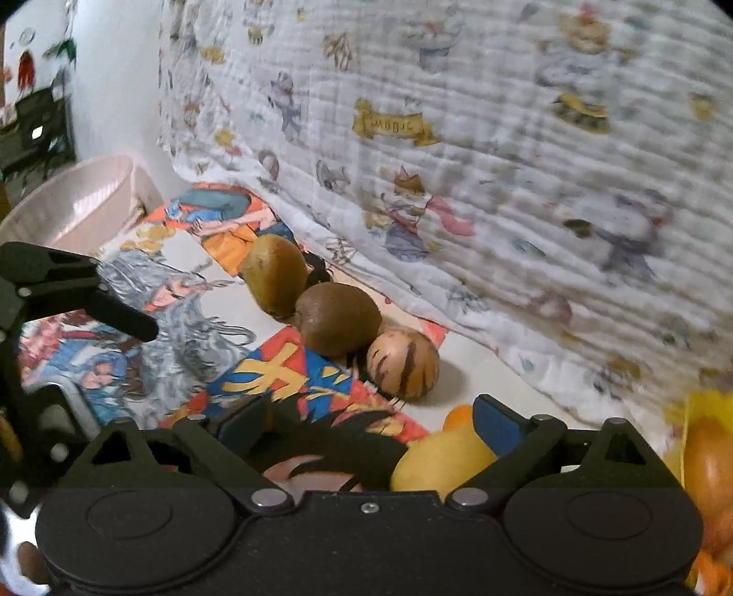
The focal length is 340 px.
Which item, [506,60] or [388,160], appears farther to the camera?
[388,160]

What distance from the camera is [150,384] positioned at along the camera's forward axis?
0.216 metres

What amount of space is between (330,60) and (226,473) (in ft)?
0.951

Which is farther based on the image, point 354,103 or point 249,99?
point 249,99

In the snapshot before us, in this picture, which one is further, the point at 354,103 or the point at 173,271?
the point at 173,271

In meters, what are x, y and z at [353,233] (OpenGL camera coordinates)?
(-0.015, 0.075, -0.303)

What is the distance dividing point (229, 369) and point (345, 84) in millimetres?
239

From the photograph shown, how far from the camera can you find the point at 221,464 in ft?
0.216

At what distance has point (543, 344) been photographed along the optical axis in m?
0.255

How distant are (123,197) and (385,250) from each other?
2.422 feet

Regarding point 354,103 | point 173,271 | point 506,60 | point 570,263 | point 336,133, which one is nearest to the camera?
point 506,60

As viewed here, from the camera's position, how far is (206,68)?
338 millimetres

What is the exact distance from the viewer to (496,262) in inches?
9.41

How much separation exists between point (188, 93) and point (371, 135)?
14.31 inches

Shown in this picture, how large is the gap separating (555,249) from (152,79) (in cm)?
79.0

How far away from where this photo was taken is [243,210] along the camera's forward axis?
0.362 metres

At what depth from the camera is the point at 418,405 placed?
242 millimetres

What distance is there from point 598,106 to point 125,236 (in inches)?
18.10

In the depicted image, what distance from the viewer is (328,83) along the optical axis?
9.31 inches

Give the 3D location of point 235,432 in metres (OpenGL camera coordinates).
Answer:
(-0.046, -0.039, -0.105)

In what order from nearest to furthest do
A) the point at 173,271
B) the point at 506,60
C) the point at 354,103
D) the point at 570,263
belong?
the point at 506,60, the point at 570,263, the point at 354,103, the point at 173,271

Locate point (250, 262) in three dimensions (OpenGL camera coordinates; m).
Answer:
(-0.098, 0.044, -0.267)

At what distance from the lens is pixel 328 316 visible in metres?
0.243
